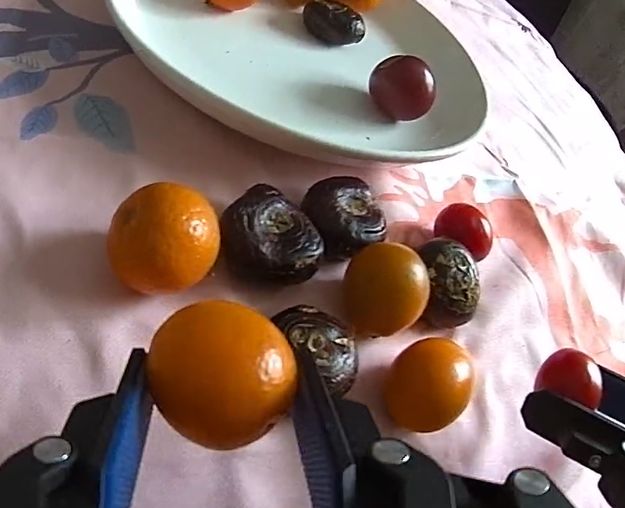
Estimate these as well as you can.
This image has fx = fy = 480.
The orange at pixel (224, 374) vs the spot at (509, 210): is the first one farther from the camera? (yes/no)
no

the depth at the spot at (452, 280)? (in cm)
20.8 cm

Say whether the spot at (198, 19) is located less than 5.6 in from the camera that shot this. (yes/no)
no

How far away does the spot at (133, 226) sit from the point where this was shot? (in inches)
6.0 in

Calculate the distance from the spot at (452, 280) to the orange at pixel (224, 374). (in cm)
13.5 cm

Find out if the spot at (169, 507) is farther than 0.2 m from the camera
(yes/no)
no

